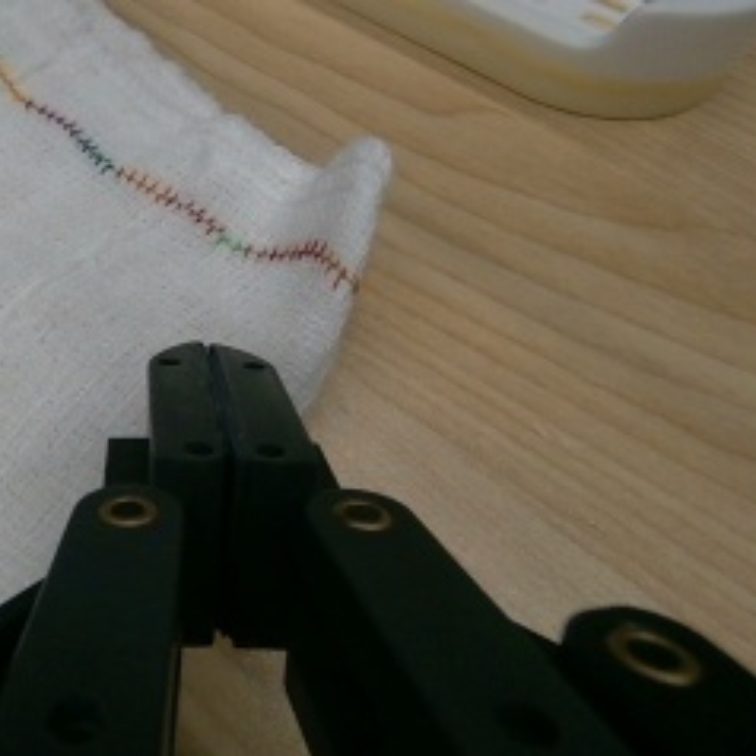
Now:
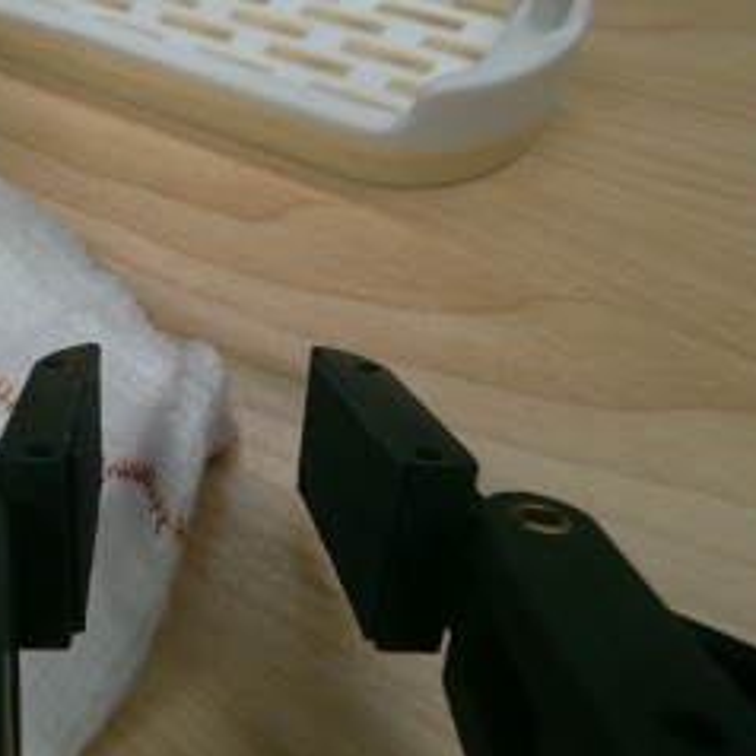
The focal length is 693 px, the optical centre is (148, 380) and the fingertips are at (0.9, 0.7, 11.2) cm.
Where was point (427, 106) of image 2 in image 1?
[632, 28]
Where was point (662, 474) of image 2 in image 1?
out of view
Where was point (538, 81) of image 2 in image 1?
[737, 27]
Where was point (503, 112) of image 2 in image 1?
[698, 51]
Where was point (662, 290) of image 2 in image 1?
out of view
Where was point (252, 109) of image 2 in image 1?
[448, 15]
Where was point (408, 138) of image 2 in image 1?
[602, 58]
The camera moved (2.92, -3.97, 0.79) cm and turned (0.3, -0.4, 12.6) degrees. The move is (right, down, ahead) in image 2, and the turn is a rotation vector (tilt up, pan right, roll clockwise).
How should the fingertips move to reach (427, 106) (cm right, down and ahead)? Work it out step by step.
In image 1: (632, 28)
Lens distortion: small
Corrected for the turn = (632, 28) rotated by (-0.3, 0.4, -12.6) degrees = (549, -67)
Shift in y = -67 - 106 = -173 px
Pixels from centre = -67 - 380 = -447 px
Depth = (focal length · move down - pixels from centre · move ahead) / shift = (693 · (-3.97) - (-447) · 0.79) / (-173) = (-2751.21 - (-353.13)) / (-173) = -2398.08 / (-173) = 13.9 cm
Right of the camera = (x - centre x) · depth / focal length = (427 - 148) · 13.9 / 693 = 5.6 cm
Down from the camera = (y - centre y) · depth / focal length = (106 - 380) · 13.9 / 693 = -5.5 cm
From the fingertips = (right, down, depth) - fingertips = (5.6, -5.5, 13.9) - (0.9, 0.7, 11.2) = (4.7, -6.2, 2.7) cm
If I closed now, would that point be between the fingertips? no
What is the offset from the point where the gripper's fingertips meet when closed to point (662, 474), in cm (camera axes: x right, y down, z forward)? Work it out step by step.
In image 1: out of view, so can't triangulate
Depth by eye ≈ 11.3 cm
Right of the camera = (x - centre x) · depth / focal length = (662 - 148) · 11.3 / 693 = 8.4 cm
Down from the camera = (y - centre y) · depth / focal length = (474 - 380) · 11.3 / 693 = 1.5 cm
From the fingertips = (right, down, depth) - fingertips = (8.4, 1.5, 11.3) - (0.9, 0.7, 11.2) = (7.5, 0.8, 0.1) cm
If I closed now, would that point be between the fingertips? no
